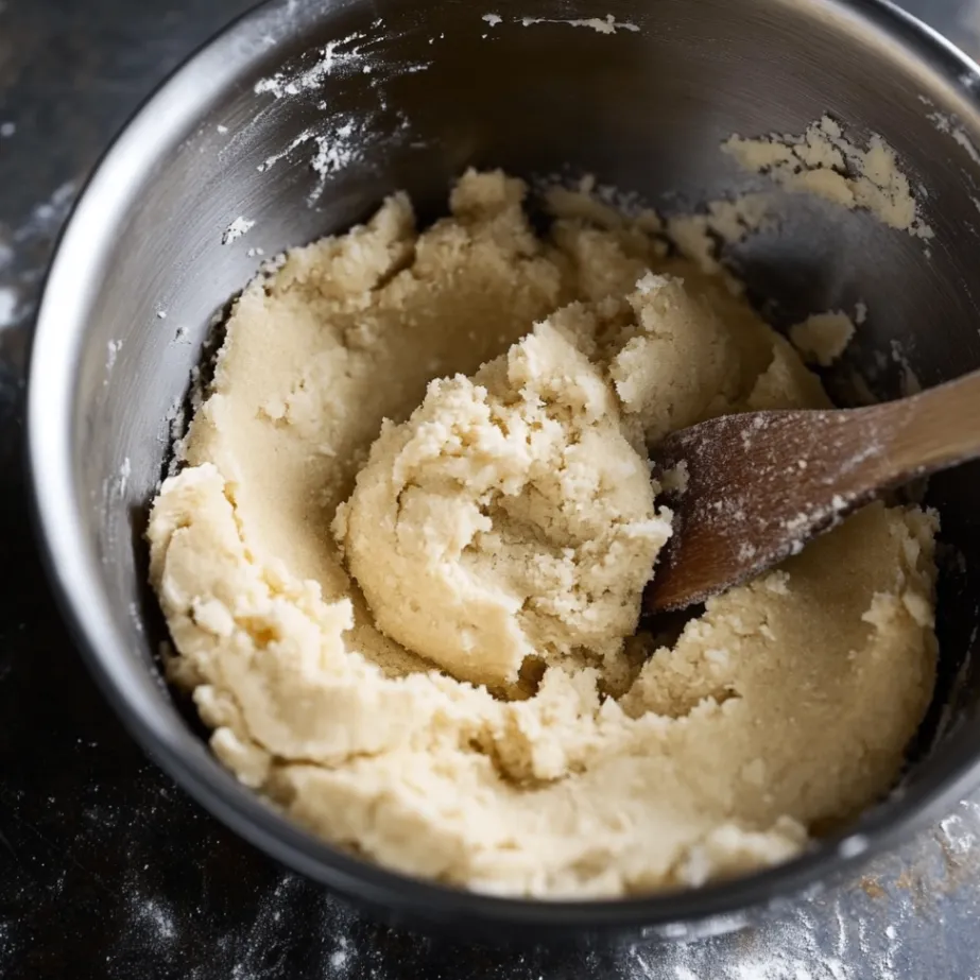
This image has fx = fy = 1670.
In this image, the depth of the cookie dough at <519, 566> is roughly 369 mm.
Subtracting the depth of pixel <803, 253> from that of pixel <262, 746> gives -75 mm.
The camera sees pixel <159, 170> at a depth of 348 mm.
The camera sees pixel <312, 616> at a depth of 343 mm.
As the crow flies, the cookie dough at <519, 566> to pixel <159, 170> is 115 mm.
